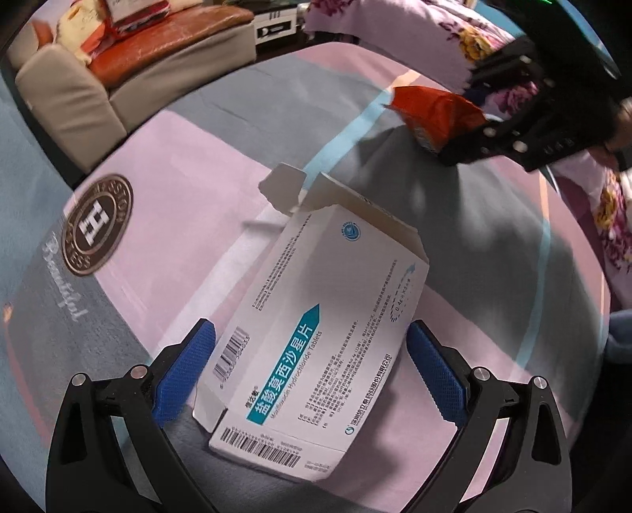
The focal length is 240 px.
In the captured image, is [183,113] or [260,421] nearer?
[260,421]

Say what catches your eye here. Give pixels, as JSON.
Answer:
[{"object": "white box", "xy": [316, 327]}]

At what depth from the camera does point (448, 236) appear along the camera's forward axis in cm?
14.1

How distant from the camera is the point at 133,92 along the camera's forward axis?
507mm

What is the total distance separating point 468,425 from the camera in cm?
4.2

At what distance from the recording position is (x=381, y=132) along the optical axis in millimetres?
166

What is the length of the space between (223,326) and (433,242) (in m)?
0.131

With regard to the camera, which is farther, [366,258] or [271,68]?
[271,68]

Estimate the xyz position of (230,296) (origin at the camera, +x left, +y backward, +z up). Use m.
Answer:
(0.040, -0.120, -0.021)

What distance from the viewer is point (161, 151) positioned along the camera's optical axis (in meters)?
0.148

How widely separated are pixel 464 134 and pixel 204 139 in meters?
0.180

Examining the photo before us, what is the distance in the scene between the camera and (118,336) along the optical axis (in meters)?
0.106

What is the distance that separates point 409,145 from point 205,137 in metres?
0.157

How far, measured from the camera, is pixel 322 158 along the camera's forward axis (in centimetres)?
15.2

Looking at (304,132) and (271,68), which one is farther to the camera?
(271,68)

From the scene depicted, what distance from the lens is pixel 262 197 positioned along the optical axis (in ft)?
0.457

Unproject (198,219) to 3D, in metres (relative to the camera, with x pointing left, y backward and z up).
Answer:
(0.065, -0.133, 0.022)

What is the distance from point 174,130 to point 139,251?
10.4 cm
